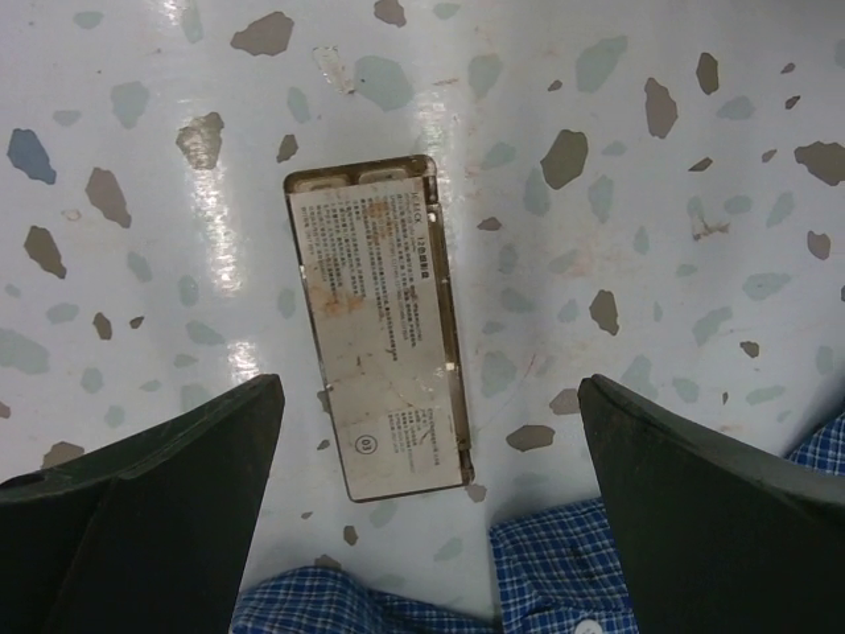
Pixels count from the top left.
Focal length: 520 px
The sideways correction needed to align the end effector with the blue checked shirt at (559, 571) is 54 millimeters right.
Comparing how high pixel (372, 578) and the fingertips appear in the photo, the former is lower.
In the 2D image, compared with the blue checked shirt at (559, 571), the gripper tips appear higher.
